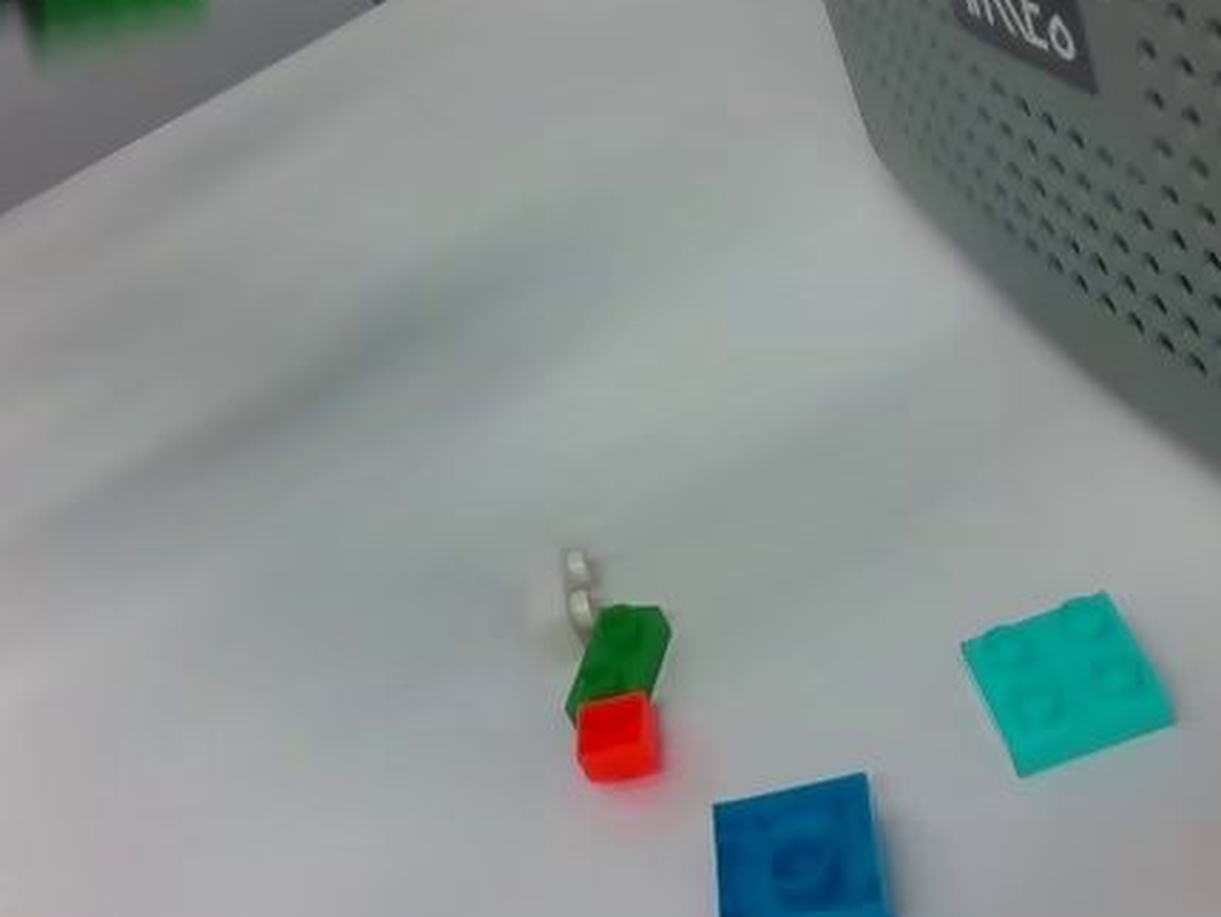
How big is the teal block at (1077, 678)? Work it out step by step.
Real span ≈ 3.2 cm
Edge pixels: (988, 711), (1143, 654)
Span in the image = √((1143 - 988)² + (711 - 654)²) = 165 px
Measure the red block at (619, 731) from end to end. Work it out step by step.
Real span ≈ 1.8 cm
Edge pixels: (619, 696), (619, 779)
Span in the image = 779 - 696 = 83 px
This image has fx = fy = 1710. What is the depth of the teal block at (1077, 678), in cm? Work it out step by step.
Depth = focal length × real span / span in the image = 1710 × 3.2 / 165 = 33.2 cm
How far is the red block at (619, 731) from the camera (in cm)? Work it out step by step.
Depth = focal length × real span / span in the image = 1710 × 1.8 / 83 = 37.1 cm
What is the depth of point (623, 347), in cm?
51.0
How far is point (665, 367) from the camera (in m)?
0.494
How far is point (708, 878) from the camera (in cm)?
35.6
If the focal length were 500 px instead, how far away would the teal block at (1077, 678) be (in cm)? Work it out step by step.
Depth = focal length × real span / span in the image = 500 × 3.2 / 165 = 9.7 cm
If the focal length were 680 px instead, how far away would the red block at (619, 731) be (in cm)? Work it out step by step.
Depth = focal length × real span / span in the image = 680 × 1.8 / 83 = 14.7 cm
